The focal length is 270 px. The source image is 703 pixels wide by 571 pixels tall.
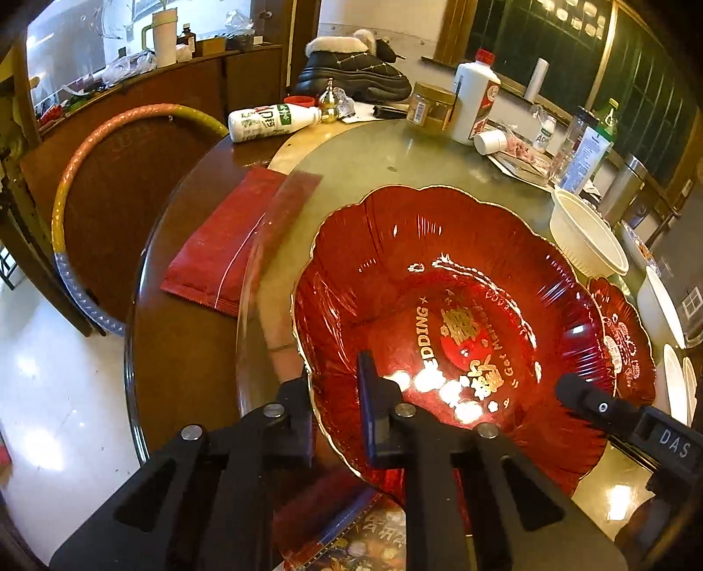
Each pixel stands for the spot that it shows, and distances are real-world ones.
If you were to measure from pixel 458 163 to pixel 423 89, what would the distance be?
132 millimetres

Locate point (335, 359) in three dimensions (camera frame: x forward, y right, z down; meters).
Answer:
(0.125, -0.001, 0.034)

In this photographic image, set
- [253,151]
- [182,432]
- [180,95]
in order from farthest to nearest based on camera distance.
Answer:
1. [180,95]
2. [253,151]
3. [182,432]

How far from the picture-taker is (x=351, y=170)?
292 mm

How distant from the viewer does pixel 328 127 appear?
0.40m

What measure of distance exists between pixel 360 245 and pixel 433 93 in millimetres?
350

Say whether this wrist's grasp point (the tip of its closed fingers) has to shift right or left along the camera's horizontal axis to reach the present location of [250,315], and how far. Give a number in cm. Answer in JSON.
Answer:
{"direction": "left", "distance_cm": 5.9}

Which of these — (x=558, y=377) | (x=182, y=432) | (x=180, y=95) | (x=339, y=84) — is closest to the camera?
(x=182, y=432)

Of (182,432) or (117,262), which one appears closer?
(182,432)

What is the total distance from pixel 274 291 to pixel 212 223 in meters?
0.09

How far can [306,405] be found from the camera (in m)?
0.08

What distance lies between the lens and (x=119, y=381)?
763 millimetres

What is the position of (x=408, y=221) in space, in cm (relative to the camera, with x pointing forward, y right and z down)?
(17.3, 4.7, -4.5)

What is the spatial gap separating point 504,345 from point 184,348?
21.9 centimetres

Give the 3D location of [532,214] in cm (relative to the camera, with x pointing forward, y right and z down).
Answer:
(31.5, 28.8, -10.9)

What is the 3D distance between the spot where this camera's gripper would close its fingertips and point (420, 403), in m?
0.05

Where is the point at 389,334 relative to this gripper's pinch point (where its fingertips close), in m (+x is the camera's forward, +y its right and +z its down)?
(0.024, 0.030, -0.008)

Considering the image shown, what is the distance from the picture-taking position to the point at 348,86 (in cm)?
43.7

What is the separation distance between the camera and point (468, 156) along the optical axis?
0.39m

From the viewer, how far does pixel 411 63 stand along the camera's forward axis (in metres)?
1.15

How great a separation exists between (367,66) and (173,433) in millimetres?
649

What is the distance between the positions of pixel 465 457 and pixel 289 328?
0.14 metres

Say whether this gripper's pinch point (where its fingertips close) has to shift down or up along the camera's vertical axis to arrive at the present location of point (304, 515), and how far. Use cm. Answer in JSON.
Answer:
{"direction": "down", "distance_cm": 8.4}

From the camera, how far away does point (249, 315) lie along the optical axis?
177 millimetres

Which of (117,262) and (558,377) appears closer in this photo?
(558,377)

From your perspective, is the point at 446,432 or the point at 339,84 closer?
the point at 446,432

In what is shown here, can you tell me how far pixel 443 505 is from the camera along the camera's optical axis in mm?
40
